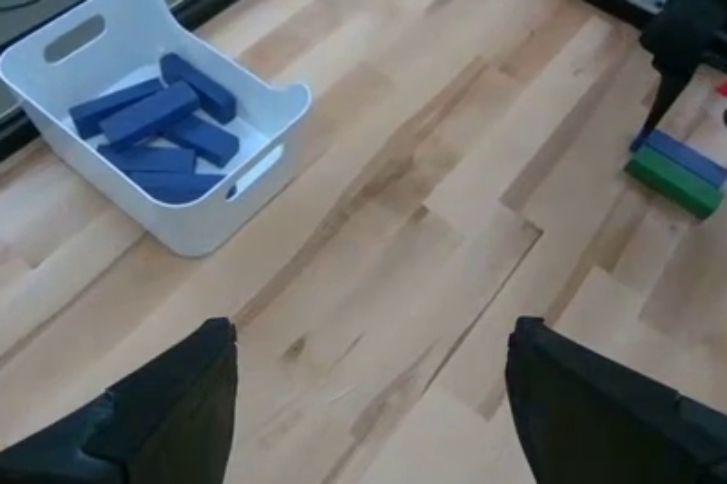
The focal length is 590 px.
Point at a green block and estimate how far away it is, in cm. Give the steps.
Location: (651, 169)
Edge pixels: (634, 157), (717, 209)
Size in the image = sqrt((717 - 634)^2 + (209 - 157)^2) = 98 px
True size: about 7.4 cm
Distance = focal length * true size / size in the image = 590 * 7.4 / 98 = 44.6 cm
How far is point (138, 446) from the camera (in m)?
0.06
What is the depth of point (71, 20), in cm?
43.7
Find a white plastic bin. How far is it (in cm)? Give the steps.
Location: (124, 29)
Edge pixels: (59, 18), (273, 197)
Size in the image = sqrt((273 - 59)^2 + (197 - 18)^2) = 279 px
True size: about 20.8 cm
Distance = focal length * true size / size in the image = 590 * 20.8 / 279 = 44.0 cm
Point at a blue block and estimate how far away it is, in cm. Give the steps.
Location: (216, 98)
Edge pixels: (161, 59), (235, 115)
Size in the image = sqrt((235 - 161)^2 + (115 - 59)^2) = 93 px
True size: about 8.0 cm
Distance = focal length * true size / size in the image = 590 * 8.0 / 93 = 50.8 cm
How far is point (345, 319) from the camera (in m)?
0.41
